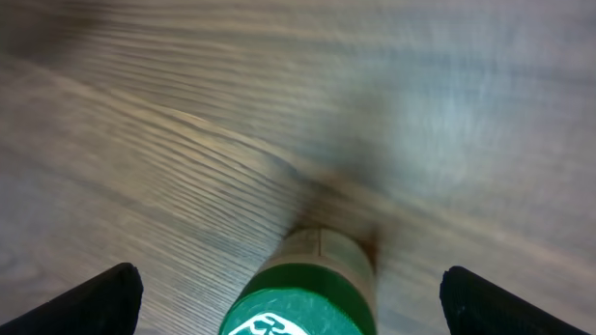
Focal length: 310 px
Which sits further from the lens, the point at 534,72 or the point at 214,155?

the point at 214,155

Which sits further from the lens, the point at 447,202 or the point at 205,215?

the point at 205,215

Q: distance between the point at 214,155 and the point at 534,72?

0.196m

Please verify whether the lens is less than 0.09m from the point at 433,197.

no

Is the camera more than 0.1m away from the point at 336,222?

yes

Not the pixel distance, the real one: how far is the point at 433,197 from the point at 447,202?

0.009m

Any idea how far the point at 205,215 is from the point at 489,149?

0.184m

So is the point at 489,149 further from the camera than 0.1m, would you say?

yes

